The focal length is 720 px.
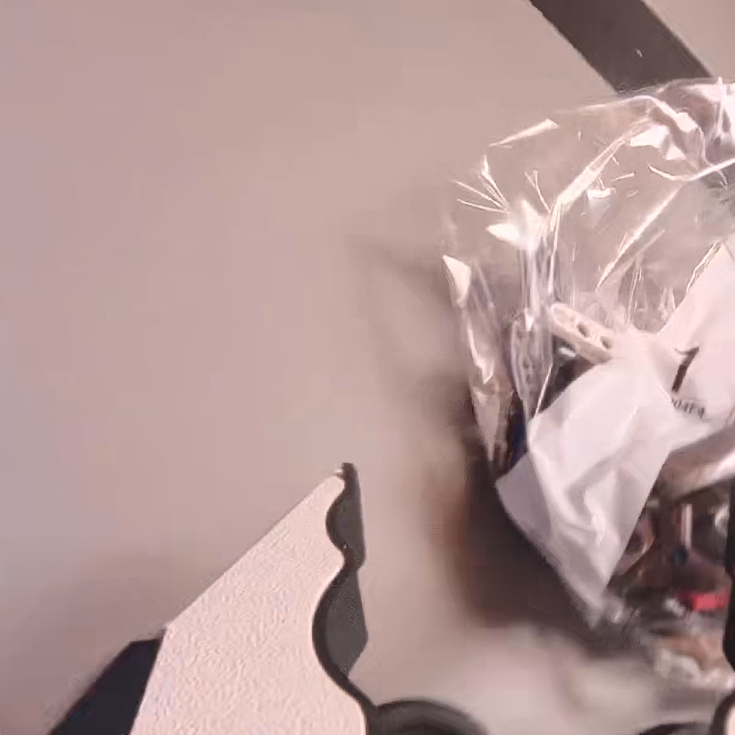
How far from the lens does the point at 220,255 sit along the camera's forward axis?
22.3 centimetres

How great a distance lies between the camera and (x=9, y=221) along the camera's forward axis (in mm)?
217

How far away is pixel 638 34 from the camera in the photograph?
0.299 metres

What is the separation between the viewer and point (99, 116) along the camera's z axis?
0.773 feet

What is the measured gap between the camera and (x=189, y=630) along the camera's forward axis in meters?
0.095

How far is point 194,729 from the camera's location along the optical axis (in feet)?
0.257
